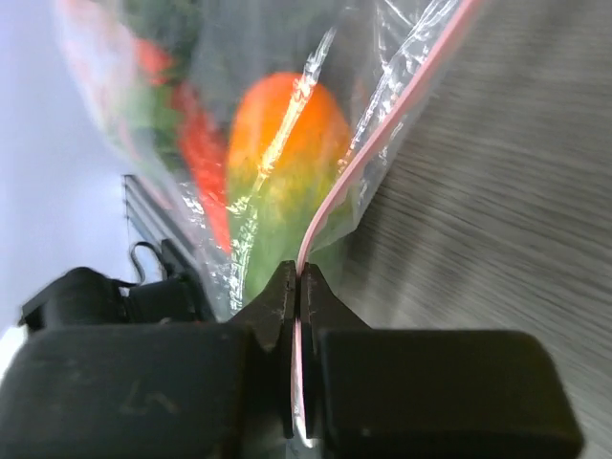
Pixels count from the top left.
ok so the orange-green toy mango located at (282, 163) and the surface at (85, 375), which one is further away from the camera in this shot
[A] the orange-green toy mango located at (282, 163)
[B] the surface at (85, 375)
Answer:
[A] the orange-green toy mango located at (282, 163)
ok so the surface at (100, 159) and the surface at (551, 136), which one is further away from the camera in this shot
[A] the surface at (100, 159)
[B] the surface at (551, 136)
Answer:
[A] the surface at (100, 159)
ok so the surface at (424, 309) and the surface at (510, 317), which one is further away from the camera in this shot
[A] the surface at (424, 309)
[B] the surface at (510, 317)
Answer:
[A] the surface at (424, 309)
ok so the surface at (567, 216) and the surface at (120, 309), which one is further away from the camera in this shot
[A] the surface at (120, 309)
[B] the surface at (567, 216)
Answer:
[A] the surface at (120, 309)
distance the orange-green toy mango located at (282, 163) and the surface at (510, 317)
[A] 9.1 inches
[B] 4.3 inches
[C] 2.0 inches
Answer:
[B] 4.3 inches
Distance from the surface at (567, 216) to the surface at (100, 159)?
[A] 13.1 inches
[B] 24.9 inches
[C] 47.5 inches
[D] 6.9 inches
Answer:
[B] 24.9 inches
